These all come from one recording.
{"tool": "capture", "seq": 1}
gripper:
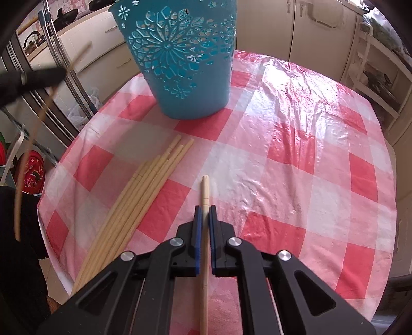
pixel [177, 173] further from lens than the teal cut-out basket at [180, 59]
yes

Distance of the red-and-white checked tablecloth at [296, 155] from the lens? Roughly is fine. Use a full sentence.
The red-and-white checked tablecloth at [296, 155] sits 0.15 meters from the camera.

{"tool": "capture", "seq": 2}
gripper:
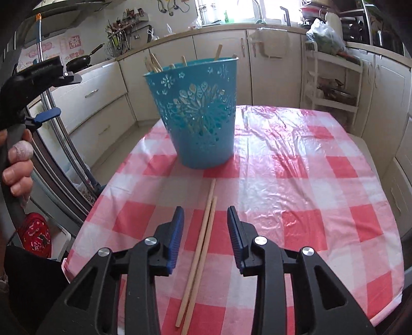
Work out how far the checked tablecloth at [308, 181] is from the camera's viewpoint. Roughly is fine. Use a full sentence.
The camera is separated from the checked tablecloth at [308, 181] by 0.20 meters.

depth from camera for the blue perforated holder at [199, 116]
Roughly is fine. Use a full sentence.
Measured from the camera, the blue perforated holder at [199, 116] is 0.18 meters away.

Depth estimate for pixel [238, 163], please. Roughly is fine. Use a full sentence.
Looking through the camera, pixel [238, 163] is about 0.25 meters away.

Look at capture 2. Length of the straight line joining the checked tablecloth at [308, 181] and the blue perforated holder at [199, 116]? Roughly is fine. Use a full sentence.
The estimated distance from the blue perforated holder at [199, 116] to the checked tablecloth at [308, 181] is 0.18 meters.

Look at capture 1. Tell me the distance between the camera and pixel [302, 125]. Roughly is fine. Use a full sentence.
The z-distance from the camera to pixel [302, 125] is 0.16 meters.

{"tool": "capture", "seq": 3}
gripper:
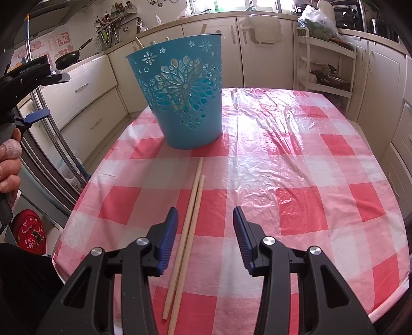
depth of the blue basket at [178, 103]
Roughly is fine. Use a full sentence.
The depth of the blue basket at [178, 103] is 0.18 meters.

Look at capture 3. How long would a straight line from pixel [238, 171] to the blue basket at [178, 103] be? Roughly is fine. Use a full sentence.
The Euclidean distance from pixel [238, 171] to the blue basket at [178, 103] measures 0.11 meters.

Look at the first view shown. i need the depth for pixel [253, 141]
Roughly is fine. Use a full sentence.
The depth at pixel [253, 141] is 0.16 meters.

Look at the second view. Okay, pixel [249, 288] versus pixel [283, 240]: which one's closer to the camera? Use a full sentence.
Of pixel [249, 288] and pixel [283, 240], the one in front from the camera's view is pixel [249, 288].

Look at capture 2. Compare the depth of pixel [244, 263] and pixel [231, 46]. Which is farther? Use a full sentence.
Of pixel [244, 263] and pixel [231, 46], the camera is farther from pixel [231, 46].

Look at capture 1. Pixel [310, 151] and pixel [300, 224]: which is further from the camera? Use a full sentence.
Of pixel [310, 151] and pixel [300, 224], the more remote from the camera is pixel [310, 151].

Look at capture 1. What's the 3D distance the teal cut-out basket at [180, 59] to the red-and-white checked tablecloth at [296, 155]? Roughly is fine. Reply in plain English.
Straight-line distance, the teal cut-out basket at [180, 59] to the red-and-white checked tablecloth at [296, 155]: 0.14 meters.

